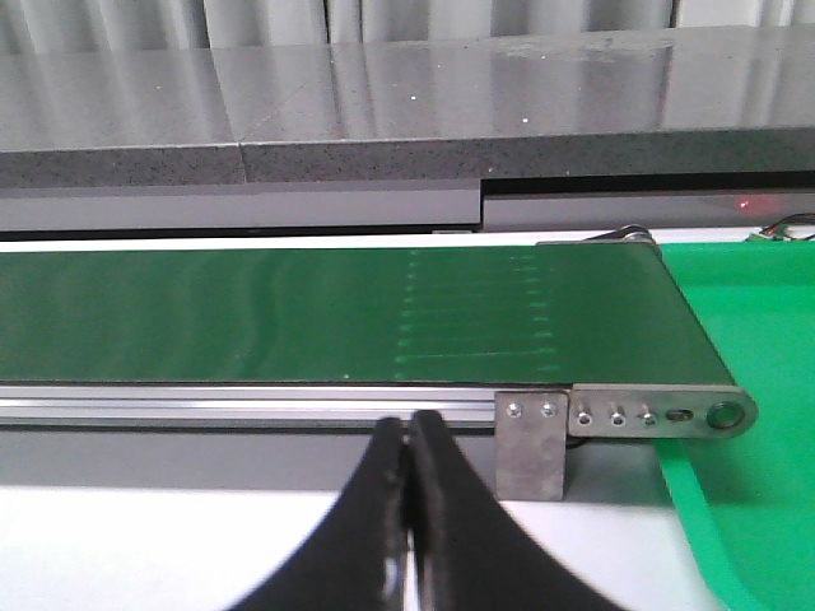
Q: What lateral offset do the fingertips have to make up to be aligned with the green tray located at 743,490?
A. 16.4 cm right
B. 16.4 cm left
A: A
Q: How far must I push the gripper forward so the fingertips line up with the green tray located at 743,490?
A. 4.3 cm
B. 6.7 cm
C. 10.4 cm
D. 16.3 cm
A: D
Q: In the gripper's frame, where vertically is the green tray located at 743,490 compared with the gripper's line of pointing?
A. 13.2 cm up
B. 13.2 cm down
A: B
